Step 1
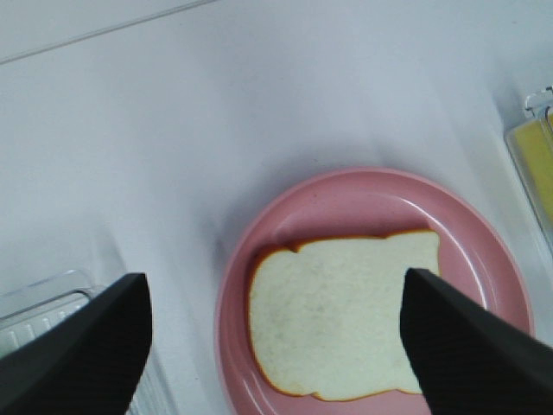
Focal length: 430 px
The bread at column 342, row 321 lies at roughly 11 inches from the camera.
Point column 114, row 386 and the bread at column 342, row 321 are 8 inches apart.
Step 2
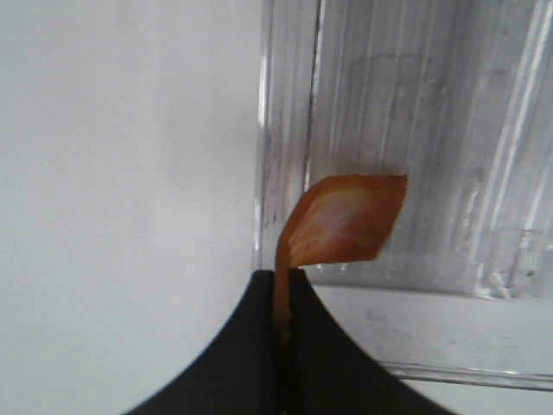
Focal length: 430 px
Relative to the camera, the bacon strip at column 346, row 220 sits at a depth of 7 inches.
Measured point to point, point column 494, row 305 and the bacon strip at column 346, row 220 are 4 inches apart.
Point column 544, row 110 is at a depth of 7 inches.
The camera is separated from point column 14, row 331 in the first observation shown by 11 inches.
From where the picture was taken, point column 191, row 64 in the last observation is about 7 inches away.
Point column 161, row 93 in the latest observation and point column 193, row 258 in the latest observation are 3 inches apart.
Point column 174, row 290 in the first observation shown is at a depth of 11 inches.
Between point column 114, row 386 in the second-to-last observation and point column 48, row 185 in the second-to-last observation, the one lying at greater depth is point column 48, row 185 in the second-to-last observation.
